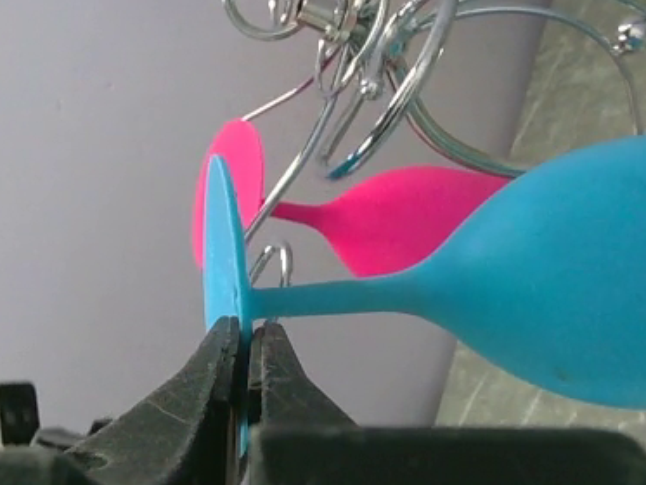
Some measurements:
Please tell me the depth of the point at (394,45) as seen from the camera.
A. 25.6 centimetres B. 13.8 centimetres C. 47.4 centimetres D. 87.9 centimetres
A. 25.6 centimetres
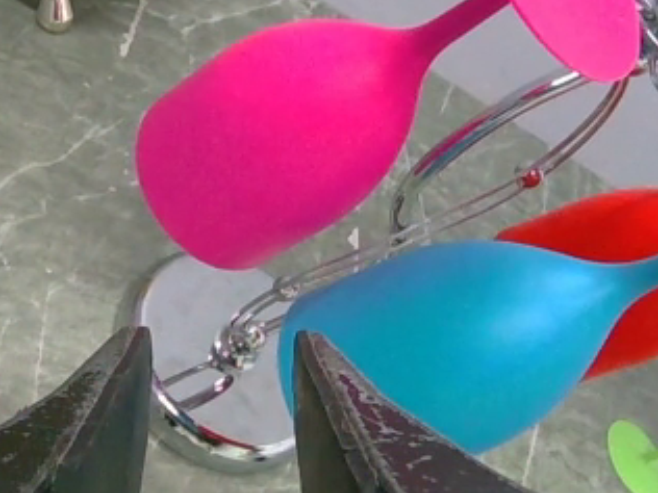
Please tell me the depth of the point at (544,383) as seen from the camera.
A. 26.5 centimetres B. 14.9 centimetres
A. 26.5 centimetres
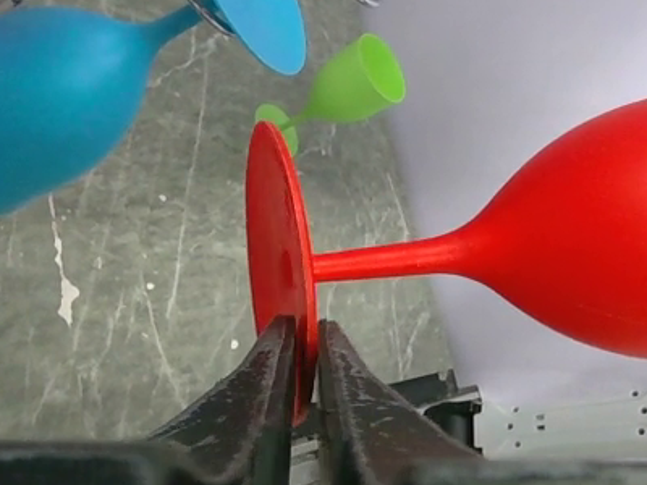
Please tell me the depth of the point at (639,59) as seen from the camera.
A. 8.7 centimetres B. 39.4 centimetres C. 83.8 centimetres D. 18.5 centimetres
C. 83.8 centimetres
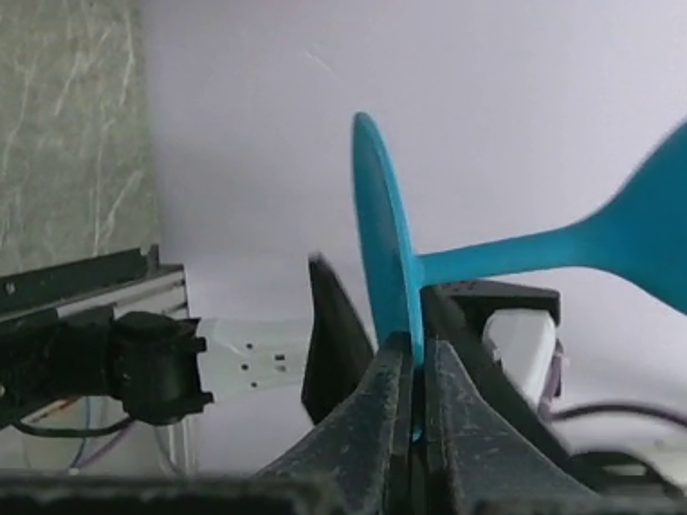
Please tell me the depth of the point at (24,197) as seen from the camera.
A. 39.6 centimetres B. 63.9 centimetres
B. 63.9 centimetres
